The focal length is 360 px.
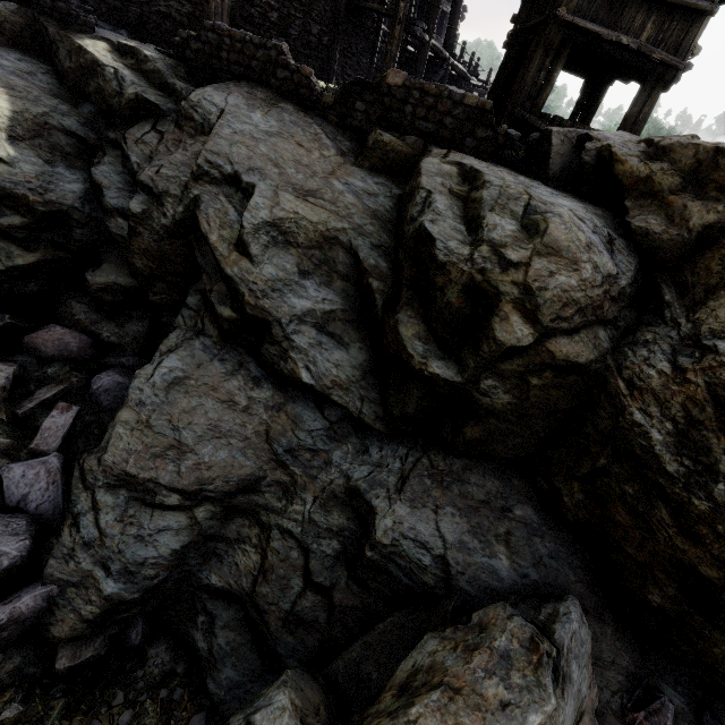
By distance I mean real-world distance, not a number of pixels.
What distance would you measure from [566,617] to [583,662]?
470mm

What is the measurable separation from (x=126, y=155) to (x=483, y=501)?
8.29 meters

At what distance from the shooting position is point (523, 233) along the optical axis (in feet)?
13.0

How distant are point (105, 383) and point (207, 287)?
2.28 metres

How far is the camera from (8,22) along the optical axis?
21.1 feet

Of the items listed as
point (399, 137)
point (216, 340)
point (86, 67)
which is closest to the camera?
point (216, 340)

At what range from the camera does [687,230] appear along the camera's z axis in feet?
13.5

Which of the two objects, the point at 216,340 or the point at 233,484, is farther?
the point at 216,340

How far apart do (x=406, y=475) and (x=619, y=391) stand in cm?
260

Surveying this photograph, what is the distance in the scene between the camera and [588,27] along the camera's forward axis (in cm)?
875

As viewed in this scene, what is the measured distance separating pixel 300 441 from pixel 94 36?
8.40 metres

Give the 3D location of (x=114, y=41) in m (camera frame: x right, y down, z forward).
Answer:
(-4.68, -6.07, 6.85)

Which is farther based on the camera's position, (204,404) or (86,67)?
(86,67)

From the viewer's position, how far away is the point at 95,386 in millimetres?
5750

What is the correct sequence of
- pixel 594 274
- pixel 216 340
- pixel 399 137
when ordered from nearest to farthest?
pixel 594 274
pixel 216 340
pixel 399 137

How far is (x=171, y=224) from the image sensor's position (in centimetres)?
596

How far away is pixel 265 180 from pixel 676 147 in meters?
5.33

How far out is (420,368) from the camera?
4254 mm

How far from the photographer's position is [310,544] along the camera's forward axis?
4.55 metres

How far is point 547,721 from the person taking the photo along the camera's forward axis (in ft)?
8.81

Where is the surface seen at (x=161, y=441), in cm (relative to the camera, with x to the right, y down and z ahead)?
(-257, 101, 463)

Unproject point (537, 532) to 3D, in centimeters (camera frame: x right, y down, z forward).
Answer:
(223, 217, 462)
